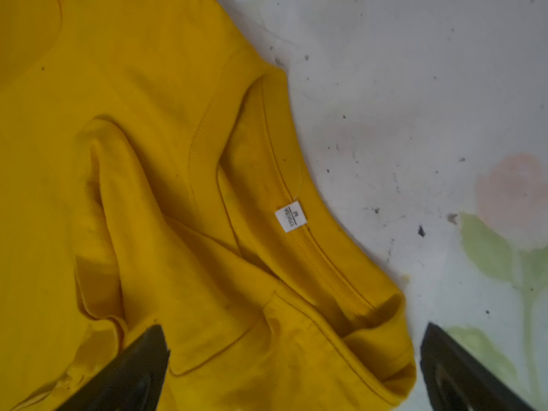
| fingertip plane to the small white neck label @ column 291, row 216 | 7.6 centimeters |
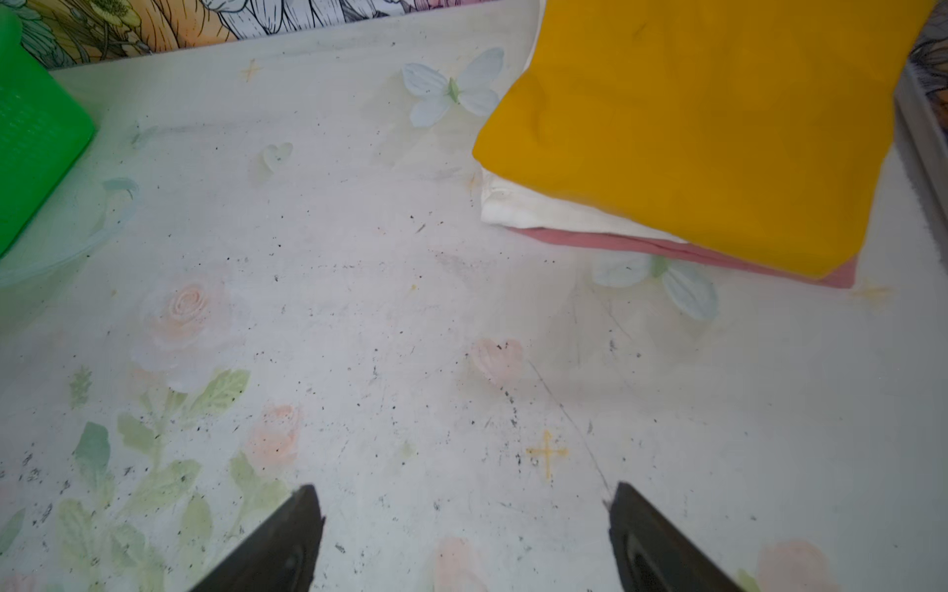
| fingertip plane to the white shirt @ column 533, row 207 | 18.4 centimeters |
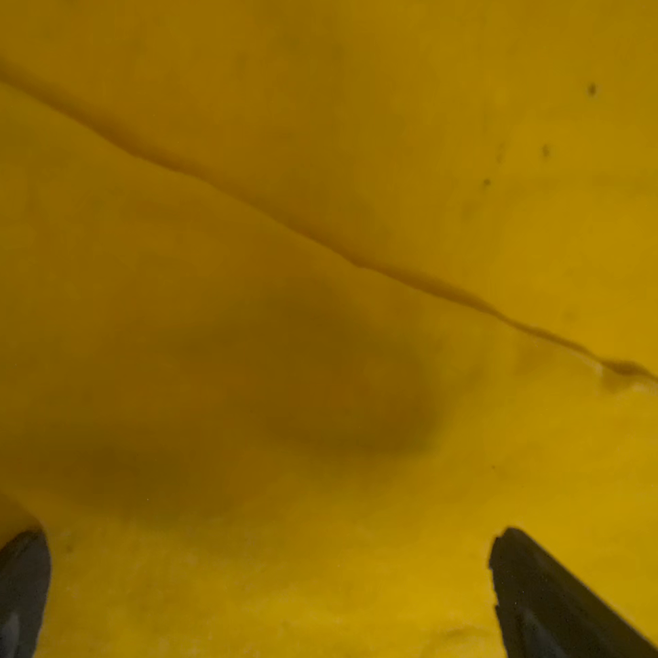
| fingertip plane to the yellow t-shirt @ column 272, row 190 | 3.0 centimeters |
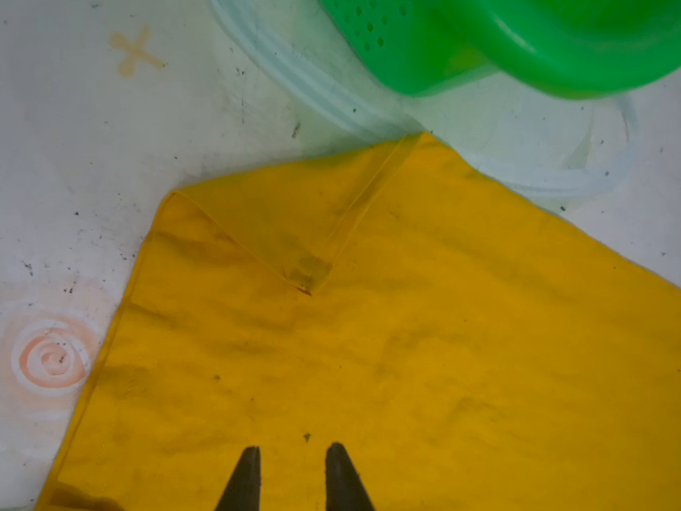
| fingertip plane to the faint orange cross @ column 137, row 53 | 11.7 centimeters |
